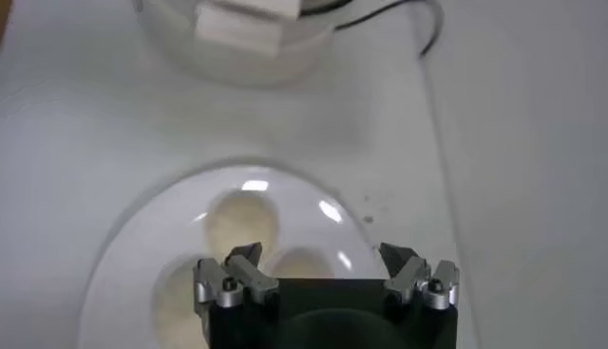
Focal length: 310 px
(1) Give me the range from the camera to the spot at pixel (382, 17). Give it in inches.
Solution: 19.0
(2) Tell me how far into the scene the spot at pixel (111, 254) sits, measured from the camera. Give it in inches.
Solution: 12.2
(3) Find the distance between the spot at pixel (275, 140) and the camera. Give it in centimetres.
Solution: 39.1
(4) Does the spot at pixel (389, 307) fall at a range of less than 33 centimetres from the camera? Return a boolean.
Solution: true
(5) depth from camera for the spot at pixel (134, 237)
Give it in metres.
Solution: 0.318
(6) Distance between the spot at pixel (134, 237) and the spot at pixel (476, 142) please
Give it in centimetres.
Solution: 47.8
